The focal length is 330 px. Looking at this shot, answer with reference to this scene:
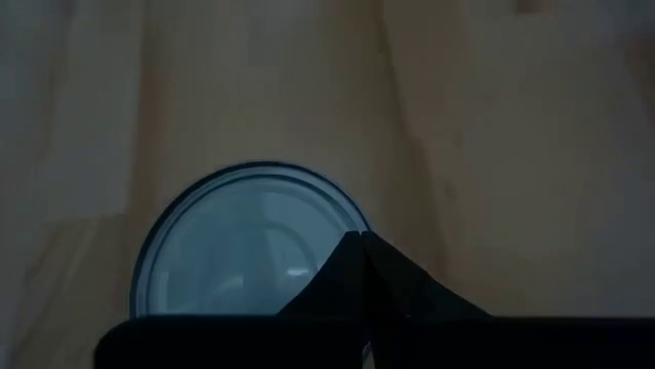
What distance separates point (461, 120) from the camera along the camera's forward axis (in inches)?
6.23

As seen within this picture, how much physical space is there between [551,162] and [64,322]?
224 mm

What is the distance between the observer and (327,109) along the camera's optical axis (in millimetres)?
167

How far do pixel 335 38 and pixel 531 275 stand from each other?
148mm

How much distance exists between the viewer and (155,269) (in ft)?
0.466

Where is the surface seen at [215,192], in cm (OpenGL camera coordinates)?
(-5.1, -0.4, -15.2)

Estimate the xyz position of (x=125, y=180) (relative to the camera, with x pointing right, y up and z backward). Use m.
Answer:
(-0.099, 0.002, -0.163)

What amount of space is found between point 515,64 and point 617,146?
59mm

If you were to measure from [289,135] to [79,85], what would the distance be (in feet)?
0.413

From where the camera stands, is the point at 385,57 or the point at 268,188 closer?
the point at 268,188

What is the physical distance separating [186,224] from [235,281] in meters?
0.034

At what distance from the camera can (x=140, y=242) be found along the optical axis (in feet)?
0.499

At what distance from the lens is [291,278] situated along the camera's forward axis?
0.455 ft

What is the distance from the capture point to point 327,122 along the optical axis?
0.164 m

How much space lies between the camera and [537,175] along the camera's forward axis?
0.479 ft

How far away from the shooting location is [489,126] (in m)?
0.156

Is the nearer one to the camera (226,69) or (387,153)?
(387,153)

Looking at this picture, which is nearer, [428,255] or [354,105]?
[428,255]

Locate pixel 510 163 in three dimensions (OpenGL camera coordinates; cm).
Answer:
(8.2, 0.9, -14.9)

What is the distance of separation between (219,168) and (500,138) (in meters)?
0.133

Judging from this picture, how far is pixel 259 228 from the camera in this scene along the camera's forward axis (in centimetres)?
14.6
